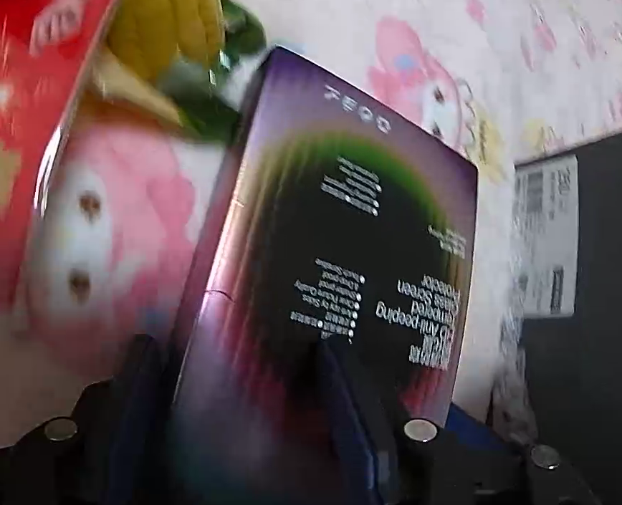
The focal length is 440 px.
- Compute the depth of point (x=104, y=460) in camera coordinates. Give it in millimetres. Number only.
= 66
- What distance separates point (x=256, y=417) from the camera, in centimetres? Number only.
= 11.3
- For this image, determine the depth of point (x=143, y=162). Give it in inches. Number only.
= 4.7
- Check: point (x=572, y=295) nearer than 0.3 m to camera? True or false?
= True
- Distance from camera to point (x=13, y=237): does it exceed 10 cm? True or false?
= False
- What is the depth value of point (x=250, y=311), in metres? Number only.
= 0.117
